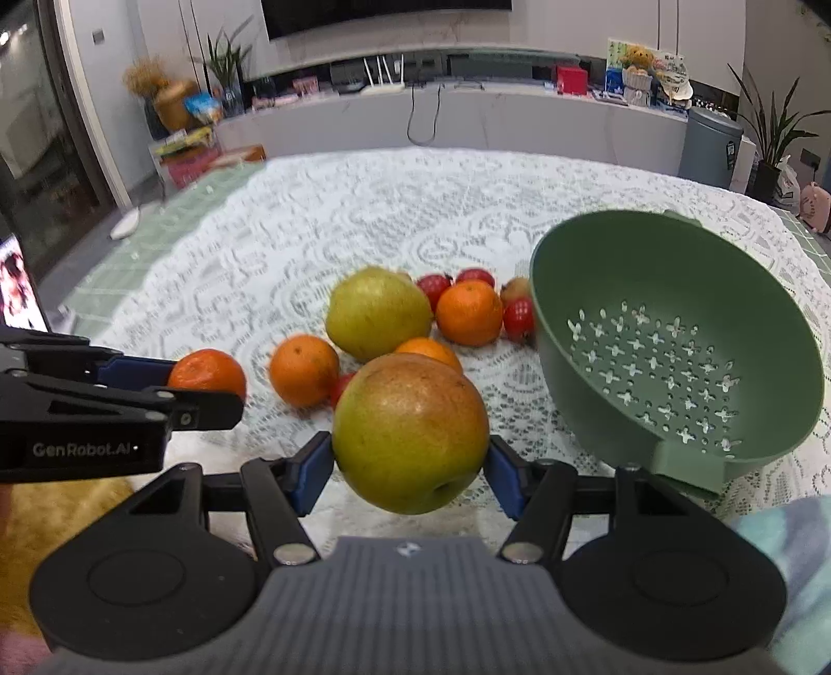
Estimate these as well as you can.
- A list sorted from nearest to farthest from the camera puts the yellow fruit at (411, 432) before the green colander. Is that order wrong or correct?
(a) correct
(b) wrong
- a
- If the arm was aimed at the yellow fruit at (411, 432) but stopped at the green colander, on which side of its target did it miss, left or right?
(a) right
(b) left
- a
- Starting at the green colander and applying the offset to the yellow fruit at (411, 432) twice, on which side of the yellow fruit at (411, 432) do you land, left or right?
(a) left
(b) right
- a
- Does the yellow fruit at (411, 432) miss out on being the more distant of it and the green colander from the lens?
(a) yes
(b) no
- a
